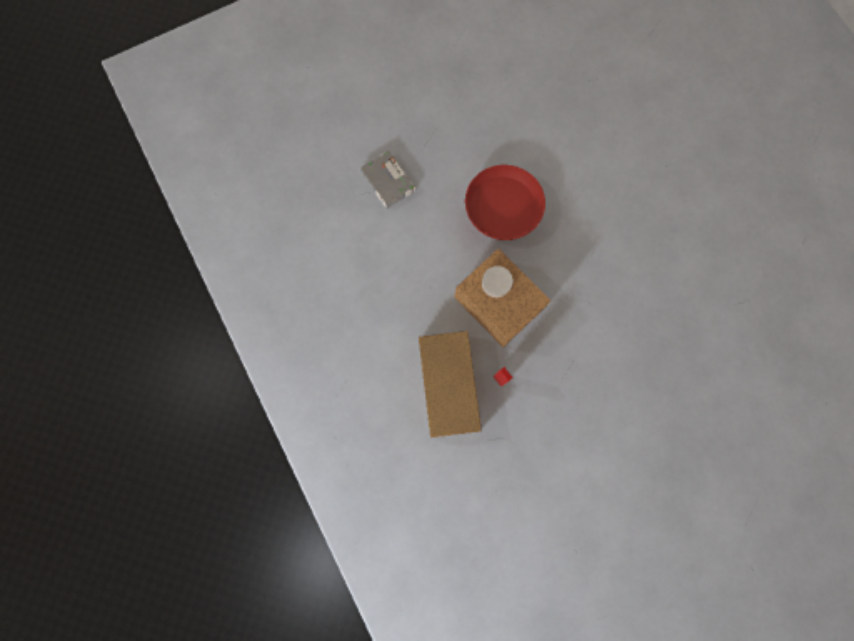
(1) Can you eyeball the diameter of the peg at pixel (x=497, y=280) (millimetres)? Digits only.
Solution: 29
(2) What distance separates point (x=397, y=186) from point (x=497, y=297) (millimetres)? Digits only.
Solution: 168
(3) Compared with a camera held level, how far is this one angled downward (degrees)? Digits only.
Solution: 78
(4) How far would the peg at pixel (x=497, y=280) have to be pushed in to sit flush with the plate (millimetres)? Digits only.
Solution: 9
